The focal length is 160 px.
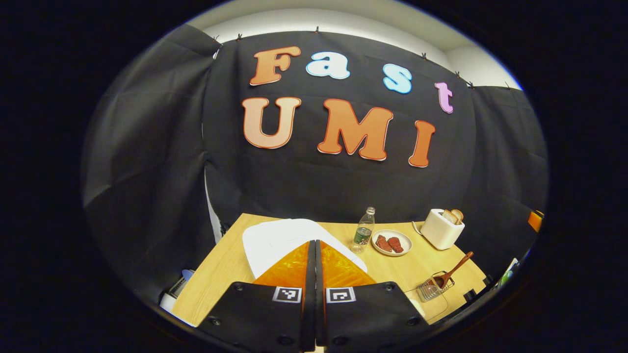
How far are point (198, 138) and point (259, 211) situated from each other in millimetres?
636

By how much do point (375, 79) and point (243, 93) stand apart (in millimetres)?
731

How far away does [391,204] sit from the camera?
0.835 m

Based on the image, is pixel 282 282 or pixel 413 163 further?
pixel 413 163

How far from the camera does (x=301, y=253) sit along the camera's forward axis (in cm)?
12.1

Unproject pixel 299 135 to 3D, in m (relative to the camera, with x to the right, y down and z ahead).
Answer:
(-0.070, -0.245, 0.751)

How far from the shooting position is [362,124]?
713mm

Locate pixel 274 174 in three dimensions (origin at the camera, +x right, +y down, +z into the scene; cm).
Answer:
(-20.9, -2.8, 82.8)

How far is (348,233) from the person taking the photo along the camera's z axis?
2.278 ft

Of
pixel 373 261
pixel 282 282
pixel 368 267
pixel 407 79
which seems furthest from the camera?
pixel 407 79

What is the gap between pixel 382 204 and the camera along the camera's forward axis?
837 millimetres

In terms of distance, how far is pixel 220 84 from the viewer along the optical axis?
65.9 centimetres

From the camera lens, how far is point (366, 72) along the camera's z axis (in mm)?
626

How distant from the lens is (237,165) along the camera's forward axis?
0.863 m

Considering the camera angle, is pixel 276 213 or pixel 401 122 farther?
pixel 276 213

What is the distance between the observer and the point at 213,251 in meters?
0.446

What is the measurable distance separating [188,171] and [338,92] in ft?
3.053

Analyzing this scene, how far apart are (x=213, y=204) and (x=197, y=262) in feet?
1.631

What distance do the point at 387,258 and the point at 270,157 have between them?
2.536ft

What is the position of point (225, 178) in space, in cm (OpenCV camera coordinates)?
(-54.8, -0.1, 87.8)

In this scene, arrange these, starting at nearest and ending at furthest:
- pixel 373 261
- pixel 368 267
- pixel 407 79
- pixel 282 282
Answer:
pixel 282 282 < pixel 368 267 < pixel 373 261 < pixel 407 79

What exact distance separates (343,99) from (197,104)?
81.7 centimetres

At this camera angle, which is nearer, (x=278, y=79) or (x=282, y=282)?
(x=282, y=282)
